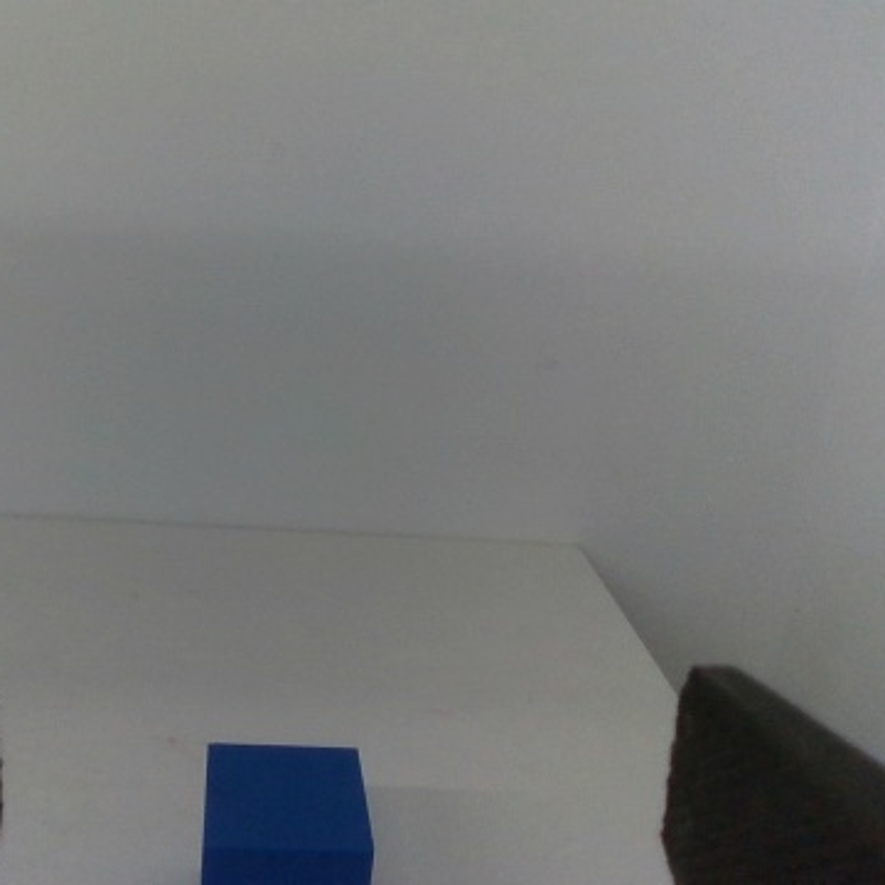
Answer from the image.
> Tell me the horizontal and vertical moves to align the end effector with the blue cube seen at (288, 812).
Left 5mm, then down 153mm.
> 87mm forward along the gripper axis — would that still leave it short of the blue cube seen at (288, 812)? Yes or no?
Yes.
